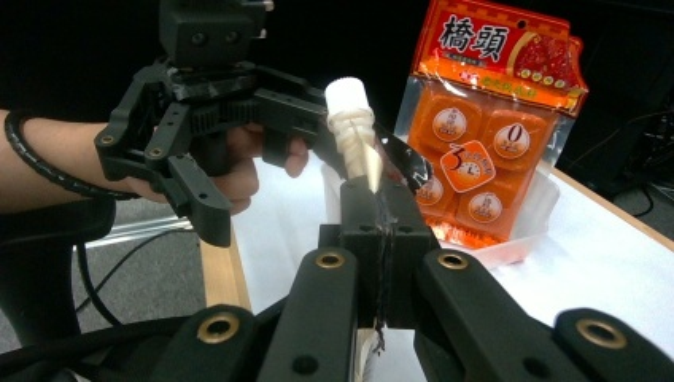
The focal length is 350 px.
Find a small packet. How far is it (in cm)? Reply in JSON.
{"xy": [496, 88], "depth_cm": 37.0}
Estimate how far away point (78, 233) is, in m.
0.371
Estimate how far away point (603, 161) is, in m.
1.403
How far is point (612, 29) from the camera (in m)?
1.202
